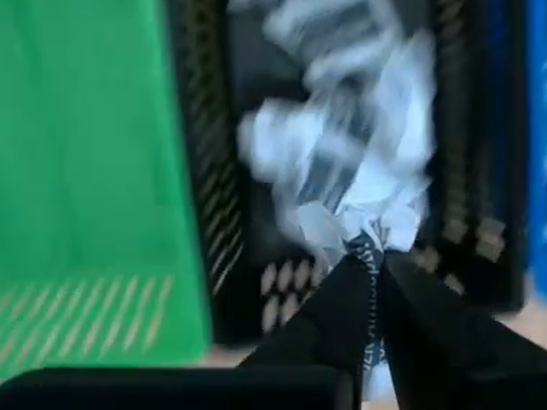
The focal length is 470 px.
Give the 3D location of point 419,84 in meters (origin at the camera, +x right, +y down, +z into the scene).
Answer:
(0.053, -0.044, 0.163)

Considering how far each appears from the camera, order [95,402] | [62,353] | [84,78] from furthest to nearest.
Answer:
[84,78], [62,353], [95,402]

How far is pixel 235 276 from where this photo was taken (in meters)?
0.185

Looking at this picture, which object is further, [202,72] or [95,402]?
[202,72]

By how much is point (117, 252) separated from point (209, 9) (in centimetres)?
10.5

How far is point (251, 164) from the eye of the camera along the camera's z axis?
19.6 centimetres

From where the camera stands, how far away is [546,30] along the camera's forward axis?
13.6 cm

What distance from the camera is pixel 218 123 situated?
0.175 metres

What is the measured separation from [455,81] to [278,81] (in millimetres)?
71

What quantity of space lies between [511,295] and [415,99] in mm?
78

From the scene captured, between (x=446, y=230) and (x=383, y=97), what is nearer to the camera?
(x=383, y=97)

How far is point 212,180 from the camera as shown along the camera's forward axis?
0.167 meters

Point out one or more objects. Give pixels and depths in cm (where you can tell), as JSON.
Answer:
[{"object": "thin white packet", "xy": [357, 235]}, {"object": "black bin", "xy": [337, 146], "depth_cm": 16.9}]

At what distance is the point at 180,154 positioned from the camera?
0.471 ft

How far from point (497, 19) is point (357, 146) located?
0.211 ft

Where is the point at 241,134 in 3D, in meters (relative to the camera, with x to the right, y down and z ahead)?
(-0.013, -0.029, 0.191)

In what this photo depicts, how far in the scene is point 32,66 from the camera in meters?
0.187

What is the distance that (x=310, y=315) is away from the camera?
2.86 inches
